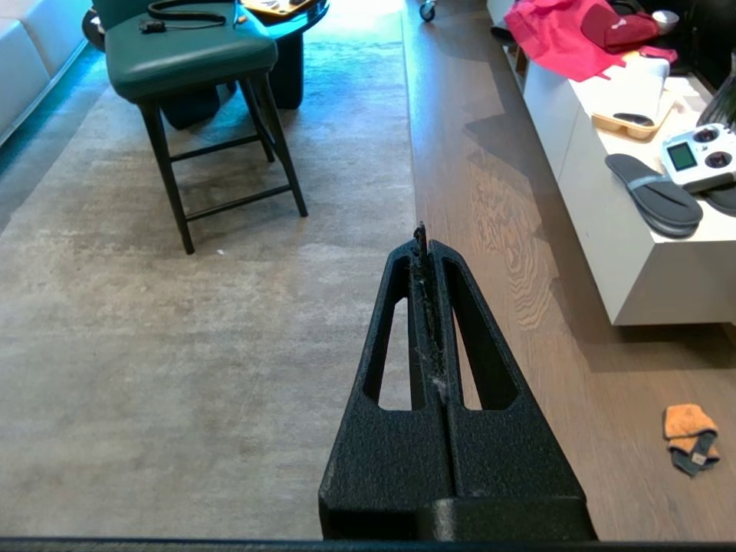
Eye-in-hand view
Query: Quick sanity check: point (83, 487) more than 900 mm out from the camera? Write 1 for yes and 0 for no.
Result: 1
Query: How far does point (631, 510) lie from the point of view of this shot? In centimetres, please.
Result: 104.2 cm.
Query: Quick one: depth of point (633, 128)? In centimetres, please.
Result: 124.2 cm.
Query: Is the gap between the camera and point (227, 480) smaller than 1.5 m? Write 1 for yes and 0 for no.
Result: 1
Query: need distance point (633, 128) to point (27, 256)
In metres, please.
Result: 1.903 m.
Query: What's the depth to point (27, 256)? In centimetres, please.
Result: 168.4 cm.
